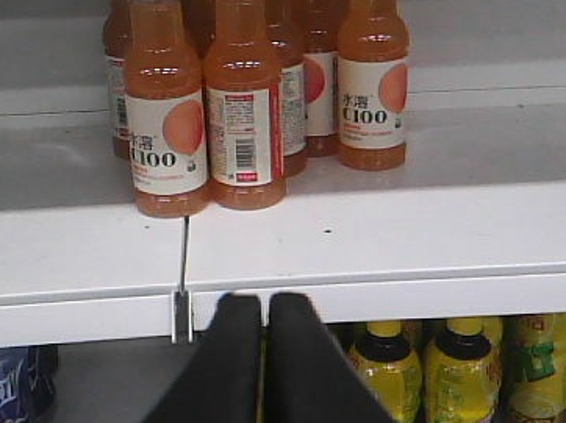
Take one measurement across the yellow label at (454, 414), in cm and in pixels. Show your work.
Actual size ≈ 5.5 cm
Edge pixels: (427, 414), (491, 414)
Apparent size = 491 − 427 = 64 px
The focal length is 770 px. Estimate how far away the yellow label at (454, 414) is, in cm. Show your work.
Depth = focal length × actual size / apparent size = 770 × 5.5 / 64 = 66.2 cm
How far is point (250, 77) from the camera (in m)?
0.607
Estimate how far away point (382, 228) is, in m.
0.612
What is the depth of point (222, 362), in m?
0.093
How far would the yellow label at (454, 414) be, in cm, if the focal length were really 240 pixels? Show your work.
Depth = focal length × actual size / apparent size = 240 × 5.5 / 64 = 20.6 cm
